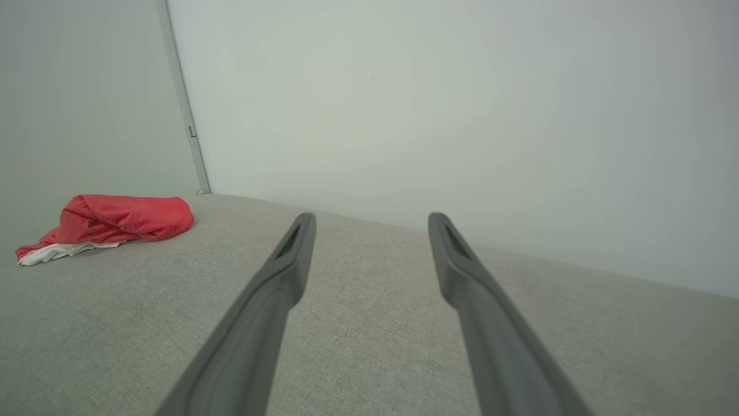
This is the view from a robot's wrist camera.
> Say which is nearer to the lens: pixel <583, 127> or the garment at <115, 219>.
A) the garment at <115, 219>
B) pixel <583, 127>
A
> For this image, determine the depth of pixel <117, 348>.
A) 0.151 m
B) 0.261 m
B
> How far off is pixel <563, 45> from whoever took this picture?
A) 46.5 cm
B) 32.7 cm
A
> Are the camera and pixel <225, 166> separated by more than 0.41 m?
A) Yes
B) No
A
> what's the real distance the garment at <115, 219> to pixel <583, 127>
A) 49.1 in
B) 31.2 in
B
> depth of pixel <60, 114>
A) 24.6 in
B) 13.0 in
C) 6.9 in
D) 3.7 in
A
